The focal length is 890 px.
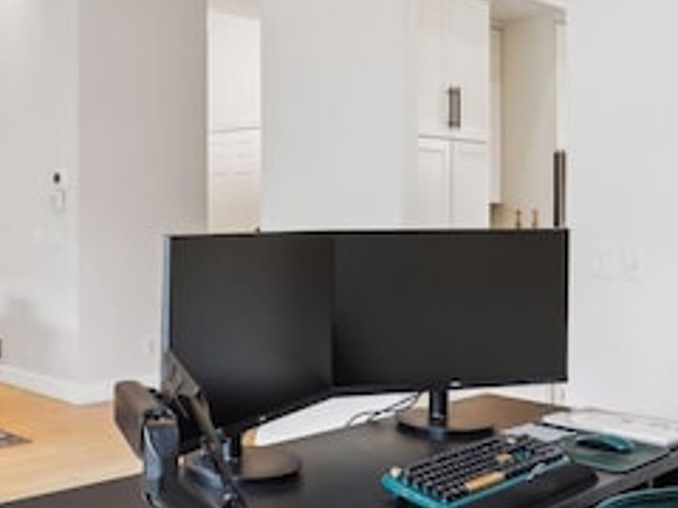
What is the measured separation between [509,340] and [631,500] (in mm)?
928

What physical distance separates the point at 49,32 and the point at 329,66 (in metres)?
2.47

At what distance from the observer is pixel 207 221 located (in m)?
6.93

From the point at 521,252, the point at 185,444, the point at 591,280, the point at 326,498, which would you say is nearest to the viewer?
the point at 185,444

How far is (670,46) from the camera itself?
332 centimetres

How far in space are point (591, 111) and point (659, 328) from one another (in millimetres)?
818

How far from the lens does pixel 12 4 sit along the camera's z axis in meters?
6.02

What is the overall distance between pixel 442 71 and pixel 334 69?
545 millimetres

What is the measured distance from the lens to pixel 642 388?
11.4 feet

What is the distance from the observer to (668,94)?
10.9ft

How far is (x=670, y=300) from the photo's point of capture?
338 centimetres

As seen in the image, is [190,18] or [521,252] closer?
[521,252]

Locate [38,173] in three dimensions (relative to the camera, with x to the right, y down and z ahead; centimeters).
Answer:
(-209, -56, 587)

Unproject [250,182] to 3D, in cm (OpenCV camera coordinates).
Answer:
(-78, -61, 746)

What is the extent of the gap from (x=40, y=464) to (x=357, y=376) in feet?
9.50

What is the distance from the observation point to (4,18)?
20.0 ft

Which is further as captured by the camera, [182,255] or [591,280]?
[591,280]

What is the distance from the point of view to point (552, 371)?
2320 millimetres

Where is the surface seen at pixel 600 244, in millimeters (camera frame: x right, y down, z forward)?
(927, -46, 3525)

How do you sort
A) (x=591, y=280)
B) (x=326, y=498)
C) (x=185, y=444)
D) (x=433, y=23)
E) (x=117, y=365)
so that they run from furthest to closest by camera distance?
(x=117, y=365)
(x=433, y=23)
(x=591, y=280)
(x=326, y=498)
(x=185, y=444)

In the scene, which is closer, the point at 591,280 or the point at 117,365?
the point at 591,280

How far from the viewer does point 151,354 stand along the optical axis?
6250 mm

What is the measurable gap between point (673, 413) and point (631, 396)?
0.48ft
